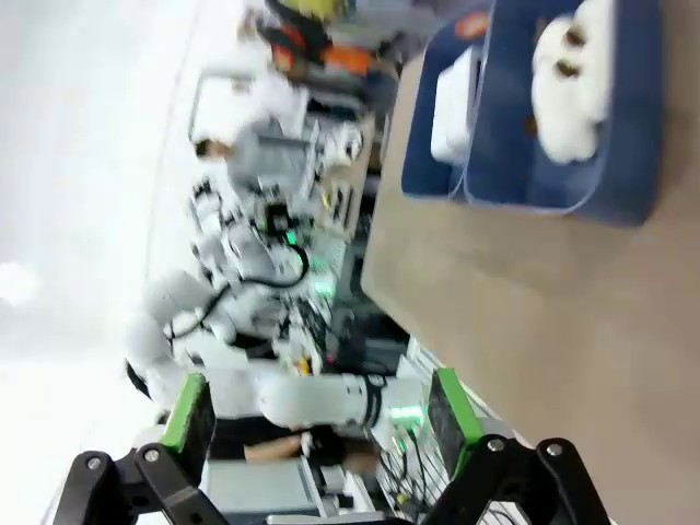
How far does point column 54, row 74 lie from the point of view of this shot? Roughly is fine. Approximately 337cm
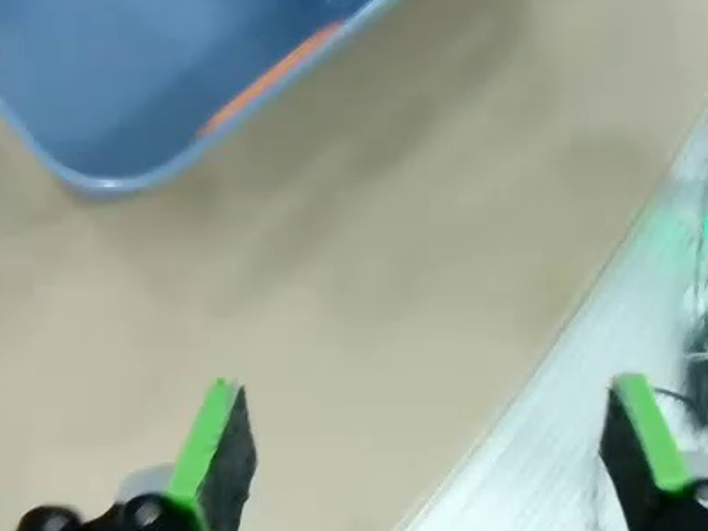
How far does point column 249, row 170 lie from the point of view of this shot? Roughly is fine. Approximately 33cm
